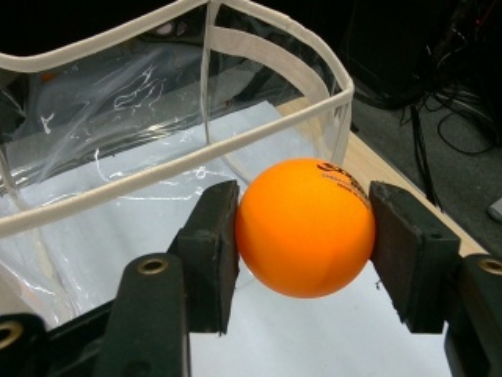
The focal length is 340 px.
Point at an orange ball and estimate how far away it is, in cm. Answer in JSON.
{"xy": [305, 228], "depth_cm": 7.7}
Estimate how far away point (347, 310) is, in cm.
35.5
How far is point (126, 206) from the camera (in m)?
0.40
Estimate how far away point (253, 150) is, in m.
0.47
